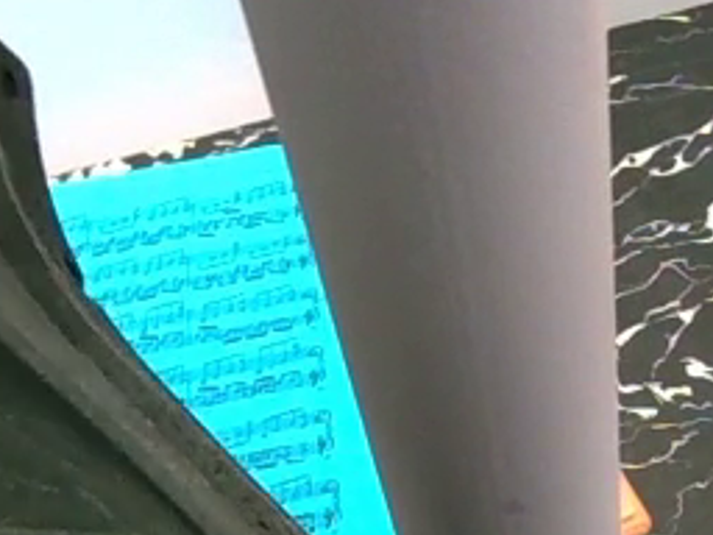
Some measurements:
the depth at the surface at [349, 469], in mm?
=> approximately 526 millimetres
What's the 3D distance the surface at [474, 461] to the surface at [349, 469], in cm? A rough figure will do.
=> approximately 45 centimetres
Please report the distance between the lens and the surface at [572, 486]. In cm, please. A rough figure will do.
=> approximately 9 centimetres
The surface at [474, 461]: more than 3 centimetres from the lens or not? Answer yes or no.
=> yes
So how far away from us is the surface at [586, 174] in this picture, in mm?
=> approximately 73 millimetres
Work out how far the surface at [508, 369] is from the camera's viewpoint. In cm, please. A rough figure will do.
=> approximately 8 centimetres
